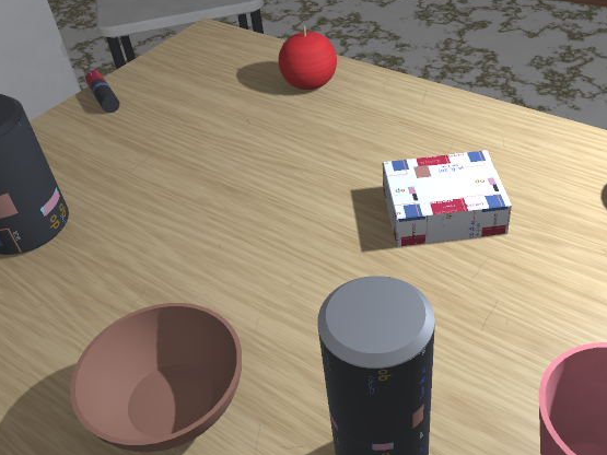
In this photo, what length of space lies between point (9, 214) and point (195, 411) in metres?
0.225

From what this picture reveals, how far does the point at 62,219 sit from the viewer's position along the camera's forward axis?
0.570m

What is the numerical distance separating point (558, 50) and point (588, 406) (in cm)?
224.4

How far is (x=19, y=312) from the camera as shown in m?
0.511

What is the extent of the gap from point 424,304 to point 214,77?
50.5 cm

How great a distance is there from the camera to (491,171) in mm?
529

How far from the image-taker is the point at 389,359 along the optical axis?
0.285 meters

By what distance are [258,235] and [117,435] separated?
7.76 inches

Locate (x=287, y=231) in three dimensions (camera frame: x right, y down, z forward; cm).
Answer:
(-1.3, 0.3, 54.7)

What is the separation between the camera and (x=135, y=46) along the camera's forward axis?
267.5 cm

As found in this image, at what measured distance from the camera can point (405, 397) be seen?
0.999ft

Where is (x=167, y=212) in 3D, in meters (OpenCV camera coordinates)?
(-0.115, -0.012, 0.579)

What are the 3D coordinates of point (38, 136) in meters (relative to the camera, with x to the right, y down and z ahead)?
(-0.263, -0.091, 0.687)

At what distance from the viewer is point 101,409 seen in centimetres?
42.0

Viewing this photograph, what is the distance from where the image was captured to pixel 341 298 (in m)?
0.310

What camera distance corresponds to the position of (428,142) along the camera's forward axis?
616 millimetres
